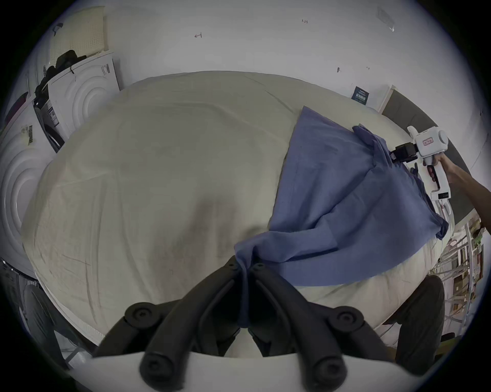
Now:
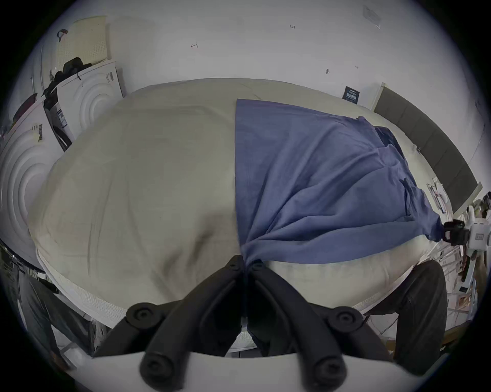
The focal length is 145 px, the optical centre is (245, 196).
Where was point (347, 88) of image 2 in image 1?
[356, 88]
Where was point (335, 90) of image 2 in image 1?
[345, 89]
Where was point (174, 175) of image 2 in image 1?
[181, 204]
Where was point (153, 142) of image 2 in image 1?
[152, 150]
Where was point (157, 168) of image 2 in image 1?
[159, 192]
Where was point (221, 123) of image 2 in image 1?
[236, 128]
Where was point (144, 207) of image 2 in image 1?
[148, 248]
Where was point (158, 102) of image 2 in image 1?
[158, 97]
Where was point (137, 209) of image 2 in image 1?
[139, 251]
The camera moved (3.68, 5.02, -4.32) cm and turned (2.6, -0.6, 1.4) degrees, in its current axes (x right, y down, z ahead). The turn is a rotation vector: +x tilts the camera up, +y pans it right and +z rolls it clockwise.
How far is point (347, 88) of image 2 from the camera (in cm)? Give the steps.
Match in image 1: (356, 88)
Lens distortion: too large to triangulate
Depth by eye ≈ 80.5 cm
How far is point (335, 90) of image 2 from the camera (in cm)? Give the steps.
Match in image 1: (345, 89)
Lens distortion: too large to triangulate
Depth by eye ≈ 84.2 cm
